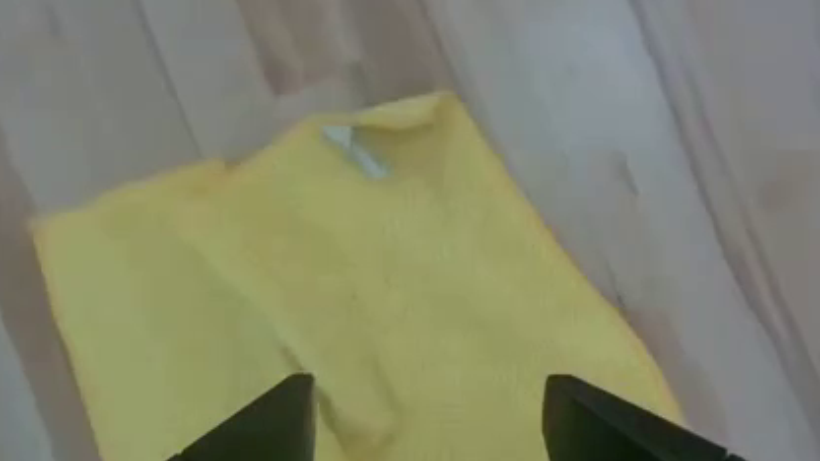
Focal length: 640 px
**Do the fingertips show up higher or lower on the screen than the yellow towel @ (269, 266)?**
lower

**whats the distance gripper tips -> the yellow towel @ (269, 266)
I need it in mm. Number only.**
200

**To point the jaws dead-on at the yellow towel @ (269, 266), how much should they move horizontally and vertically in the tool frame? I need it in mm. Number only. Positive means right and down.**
(-57, 40)

